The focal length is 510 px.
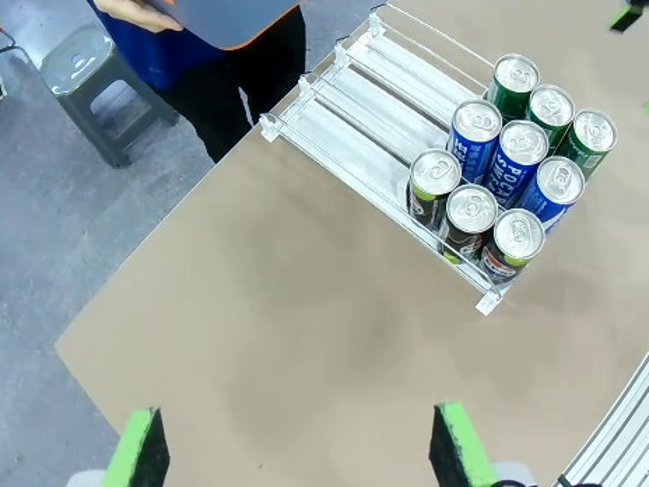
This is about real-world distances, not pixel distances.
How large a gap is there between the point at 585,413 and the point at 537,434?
6.5 centimetres

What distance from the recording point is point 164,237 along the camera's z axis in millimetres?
654

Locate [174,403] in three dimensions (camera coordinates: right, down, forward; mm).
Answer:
(-186, 199, 584)

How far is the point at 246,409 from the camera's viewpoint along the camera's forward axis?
22.53 inches

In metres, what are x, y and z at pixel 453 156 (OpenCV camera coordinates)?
(0.143, -0.096, 0.537)

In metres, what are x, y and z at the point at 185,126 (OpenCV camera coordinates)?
(-0.509, -0.433, 1.771)

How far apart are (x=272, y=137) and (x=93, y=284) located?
4.108 ft

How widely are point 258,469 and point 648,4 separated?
0.635m

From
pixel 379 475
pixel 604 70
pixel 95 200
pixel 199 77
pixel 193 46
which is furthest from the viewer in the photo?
pixel 95 200

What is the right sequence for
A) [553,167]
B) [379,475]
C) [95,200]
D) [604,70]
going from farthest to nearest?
[95,200] → [604,70] → [379,475] → [553,167]

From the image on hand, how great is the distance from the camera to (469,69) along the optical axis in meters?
0.666

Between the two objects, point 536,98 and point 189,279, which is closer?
point 536,98

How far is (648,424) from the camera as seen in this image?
2.006ft

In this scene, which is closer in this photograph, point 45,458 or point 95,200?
point 45,458

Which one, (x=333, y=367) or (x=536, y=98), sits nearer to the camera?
(x=536, y=98)

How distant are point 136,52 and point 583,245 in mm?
719

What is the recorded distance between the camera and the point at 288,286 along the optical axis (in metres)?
0.610

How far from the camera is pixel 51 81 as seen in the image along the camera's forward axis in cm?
139.2

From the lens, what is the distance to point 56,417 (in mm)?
1504

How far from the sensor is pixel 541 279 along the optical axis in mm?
572

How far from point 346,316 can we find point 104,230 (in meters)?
1.375

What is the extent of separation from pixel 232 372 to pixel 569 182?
435 millimetres

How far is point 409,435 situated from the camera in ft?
1.773
